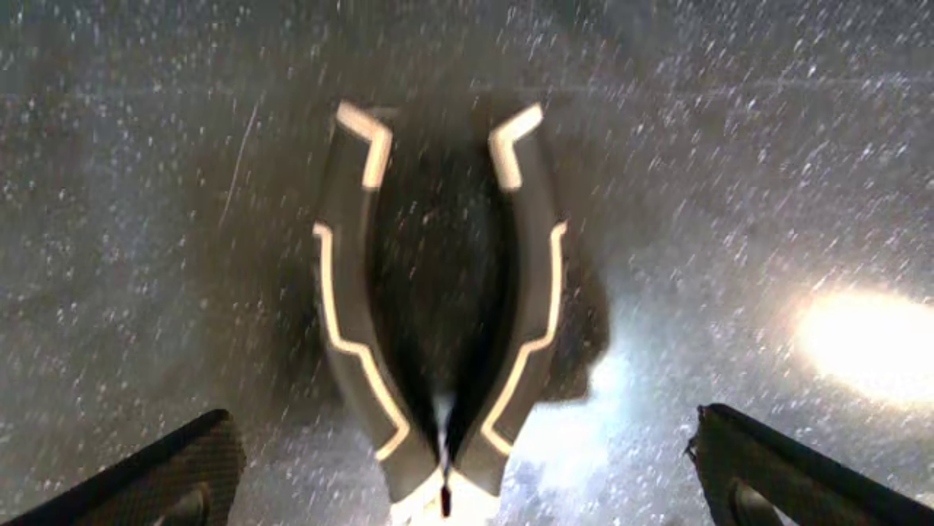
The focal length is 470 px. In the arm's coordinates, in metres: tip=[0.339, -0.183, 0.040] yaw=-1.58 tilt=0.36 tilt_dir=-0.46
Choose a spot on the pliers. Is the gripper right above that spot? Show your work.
Pliers: pixel (426, 465)
Going straight down, the gripper lands at: (447, 388)
Gap right in the picture ≈ -0.006 m
Gap up in the picture ≈ -0.013 m
Picture right, in the arm's axes = (cos(yaw), sin(yaw)) = (cos(-1.58), sin(-1.58)) = (-0.009, -1.000)
Picture up, in the arm's axes = (-sin(yaw), cos(yaw)) = (1.000, -0.009)
Move = gap right · picture right + gap up · picture up = -0.006 · (-0.009, -1.000) + (-0.013) · (1.000, -0.009) = (-0.013, 0.006) m
New position = tip + move = (0.339, -0.183) + (-0.013, 0.006) = (0.326, -0.177) m
Distance to move = √((-0.013)² + 0.006²) = 0.014 m
Lined up (within 0.02 m)? 0.014 < 0.02, so yes
